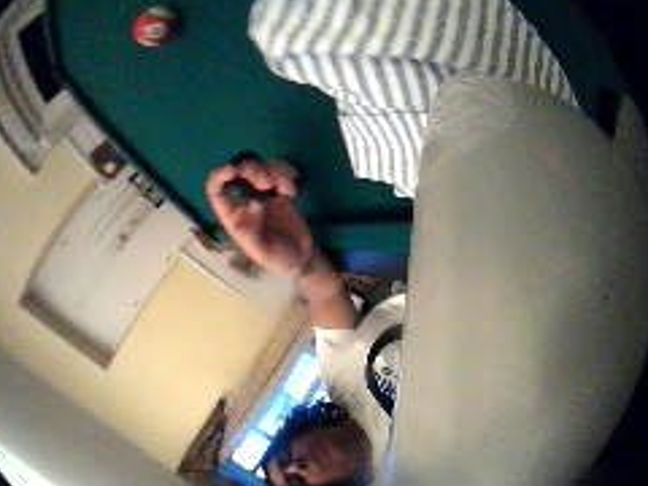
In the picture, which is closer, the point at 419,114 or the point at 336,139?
the point at 419,114

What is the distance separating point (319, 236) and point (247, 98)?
0.235 metres

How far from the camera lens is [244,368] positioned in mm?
2266

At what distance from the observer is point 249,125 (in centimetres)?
26.0

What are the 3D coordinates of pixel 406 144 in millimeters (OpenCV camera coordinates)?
(65, -76, 148)

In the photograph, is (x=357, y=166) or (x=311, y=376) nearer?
(x=357, y=166)

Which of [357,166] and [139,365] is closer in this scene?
[357,166]

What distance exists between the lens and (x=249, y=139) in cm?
28.3

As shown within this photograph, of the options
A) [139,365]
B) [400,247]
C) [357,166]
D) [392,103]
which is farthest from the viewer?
[139,365]

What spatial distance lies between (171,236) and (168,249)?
0.597ft

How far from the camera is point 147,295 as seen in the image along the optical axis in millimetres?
2025

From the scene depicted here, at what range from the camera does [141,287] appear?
200.9 centimetres

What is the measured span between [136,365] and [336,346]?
294.8 centimetres

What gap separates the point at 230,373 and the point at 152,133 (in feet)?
8.950

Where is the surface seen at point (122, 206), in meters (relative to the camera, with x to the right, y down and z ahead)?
(-2.513, -0.468, 1.880)

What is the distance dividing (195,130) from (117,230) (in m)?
2.782

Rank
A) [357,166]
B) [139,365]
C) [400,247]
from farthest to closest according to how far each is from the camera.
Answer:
[139,365]
[400,247]
[357,166]

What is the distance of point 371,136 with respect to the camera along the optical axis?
0.160m

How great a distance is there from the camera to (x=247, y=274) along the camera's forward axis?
2.473 metres

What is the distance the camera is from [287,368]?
214.0 cm

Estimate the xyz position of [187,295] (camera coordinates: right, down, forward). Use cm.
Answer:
(-170.2, 67.4, 225.0)

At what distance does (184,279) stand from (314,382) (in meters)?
2.265

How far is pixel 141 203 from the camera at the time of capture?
203.6cm
